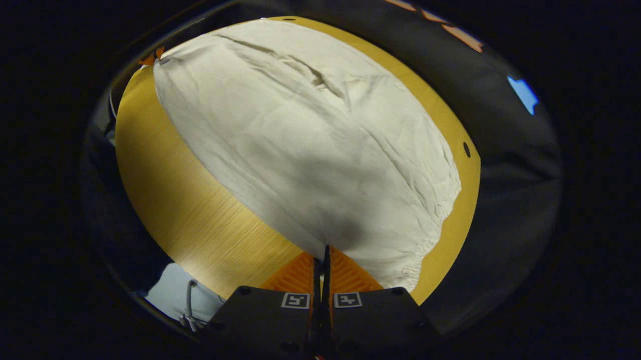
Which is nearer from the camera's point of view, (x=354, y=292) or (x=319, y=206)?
(x=354, y=292)

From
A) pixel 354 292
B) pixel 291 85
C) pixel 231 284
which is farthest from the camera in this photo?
pixel 291 85

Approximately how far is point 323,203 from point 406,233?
130 millimetres

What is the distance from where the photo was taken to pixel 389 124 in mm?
201

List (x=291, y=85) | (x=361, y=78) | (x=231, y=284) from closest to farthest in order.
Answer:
(x=231, y=284) < (x=291, y=85) < (x=361, y=78)

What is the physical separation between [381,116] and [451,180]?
0.660ft

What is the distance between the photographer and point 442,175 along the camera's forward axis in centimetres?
22.7

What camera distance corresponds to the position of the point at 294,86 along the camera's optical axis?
6.25 inches

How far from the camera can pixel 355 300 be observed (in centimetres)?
6.3

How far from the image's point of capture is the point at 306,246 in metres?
0.147

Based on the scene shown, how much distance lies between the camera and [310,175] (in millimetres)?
156

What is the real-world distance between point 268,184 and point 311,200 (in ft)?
0.148

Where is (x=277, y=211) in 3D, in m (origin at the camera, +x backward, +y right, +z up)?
(-0.145, -0.041, -0.029)

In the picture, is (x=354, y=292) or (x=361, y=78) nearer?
(x=354, y=292)

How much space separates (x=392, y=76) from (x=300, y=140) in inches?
10.91

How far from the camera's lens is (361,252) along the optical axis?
163 millimetres

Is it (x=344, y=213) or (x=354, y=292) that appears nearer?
(x=354, y=292)

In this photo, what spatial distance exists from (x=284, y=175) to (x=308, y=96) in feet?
0.363

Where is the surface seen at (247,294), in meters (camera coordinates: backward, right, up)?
(-0.063, -0.042, -0.072)

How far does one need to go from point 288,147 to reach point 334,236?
113mm

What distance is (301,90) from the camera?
0.160m

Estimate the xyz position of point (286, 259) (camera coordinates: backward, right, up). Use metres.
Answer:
(-0.141, -0.035, -0.085)

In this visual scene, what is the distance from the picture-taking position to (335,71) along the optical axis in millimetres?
185
